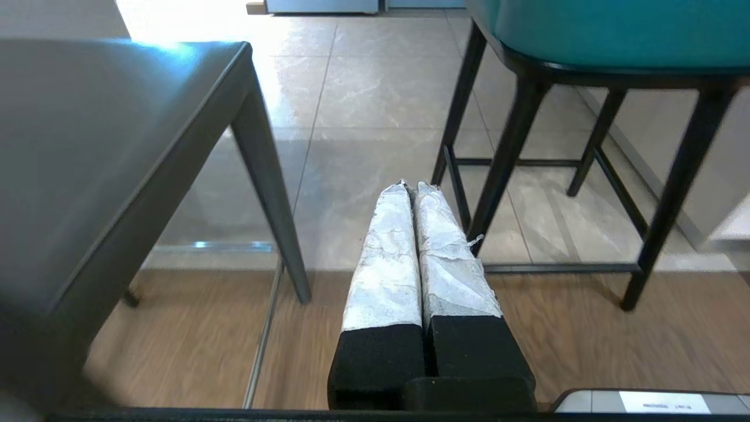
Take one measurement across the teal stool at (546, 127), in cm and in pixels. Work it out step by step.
Actual size: about 45.3 cm
Opposite edges: (449, 109), (703, 158)
Apparent size = sqrt((703 - 449)^2 + (158 - 109)^2) = 259 px
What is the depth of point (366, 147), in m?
1.22
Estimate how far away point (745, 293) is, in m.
0.84
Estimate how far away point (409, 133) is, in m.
1.27
